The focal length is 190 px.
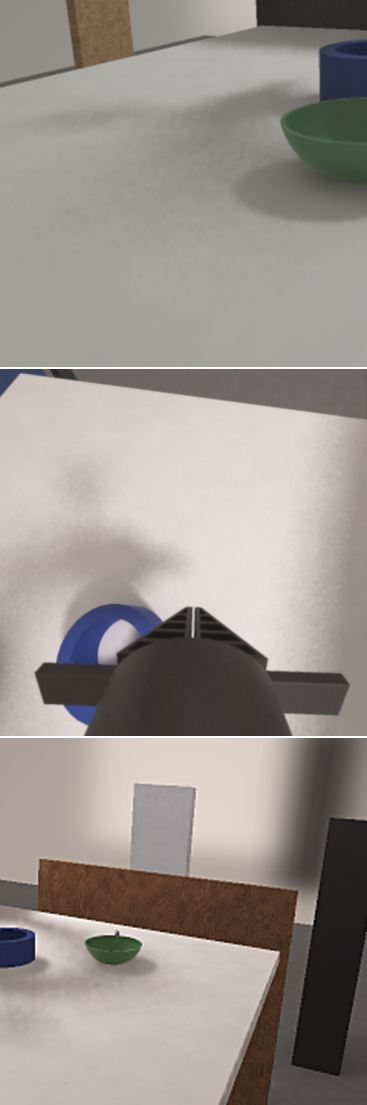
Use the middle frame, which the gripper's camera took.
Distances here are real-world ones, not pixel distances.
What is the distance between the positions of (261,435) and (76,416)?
0.349 metres

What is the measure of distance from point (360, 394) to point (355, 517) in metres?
1.848

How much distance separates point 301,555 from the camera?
0.769ft

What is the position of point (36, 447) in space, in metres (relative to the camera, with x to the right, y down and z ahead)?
(-0.269, -0.192, 0.370)

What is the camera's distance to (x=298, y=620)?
21.2 centimetres

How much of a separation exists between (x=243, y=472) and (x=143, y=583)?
0.720 feet

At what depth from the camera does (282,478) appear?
0.893 feet

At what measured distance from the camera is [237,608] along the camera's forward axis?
0.227m

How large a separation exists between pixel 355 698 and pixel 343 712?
1.8 centimetres

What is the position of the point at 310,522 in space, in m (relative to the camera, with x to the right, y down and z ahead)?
(0.171, -0.040, 0.246)

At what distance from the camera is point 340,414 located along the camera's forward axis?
1.272m

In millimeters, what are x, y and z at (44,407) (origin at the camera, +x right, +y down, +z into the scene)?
(-278, -293, 405)

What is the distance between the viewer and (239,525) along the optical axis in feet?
0.854

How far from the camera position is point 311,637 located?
205 mm

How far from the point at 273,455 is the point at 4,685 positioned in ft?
1.556

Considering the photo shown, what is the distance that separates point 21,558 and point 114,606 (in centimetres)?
19.8

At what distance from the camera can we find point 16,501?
335 mm

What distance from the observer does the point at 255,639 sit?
21.4 cm
